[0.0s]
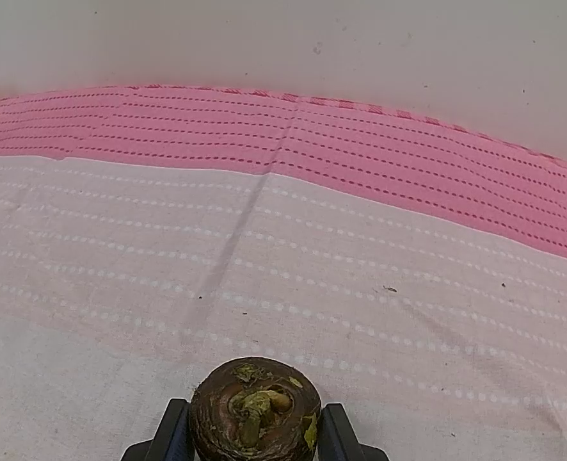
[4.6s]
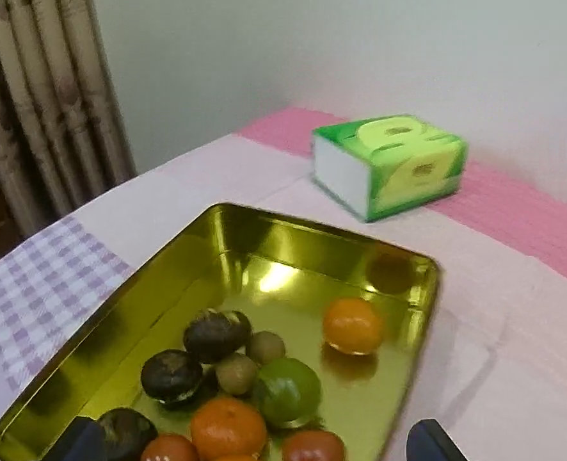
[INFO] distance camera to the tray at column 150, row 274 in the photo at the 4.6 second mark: 0.251 m
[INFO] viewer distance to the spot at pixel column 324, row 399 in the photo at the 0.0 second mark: 0.127 m
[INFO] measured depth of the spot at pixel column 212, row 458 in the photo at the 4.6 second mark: 0.165 m
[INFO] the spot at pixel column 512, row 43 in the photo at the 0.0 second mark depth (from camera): 0.287 m
